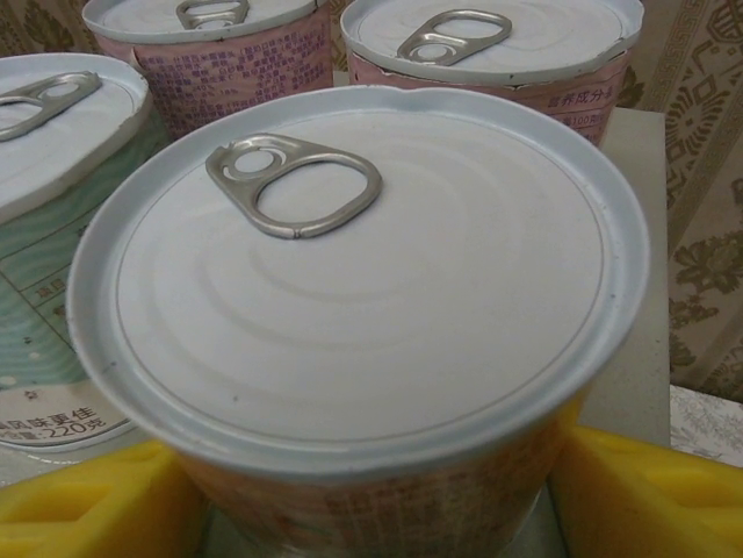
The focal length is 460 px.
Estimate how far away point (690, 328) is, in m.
0.45
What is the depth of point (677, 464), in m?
0.07
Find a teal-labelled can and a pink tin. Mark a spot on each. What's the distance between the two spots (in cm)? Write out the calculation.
Teal-labelled can: at (81, 124), depth ~ 8.7 cm
Pink tin: at (553, 57), depth ~ 9.6 cm
Gap in the image plane ~ 9.7 cm
Depth gap = 9.6 - 8.7 = 0.9 cm
Distance = sqrt(gap in the image plane**2 + depth gap**2) = sqrt(9.7**2 + 0.9**2) = 9.7 cm
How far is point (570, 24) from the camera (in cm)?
10.5
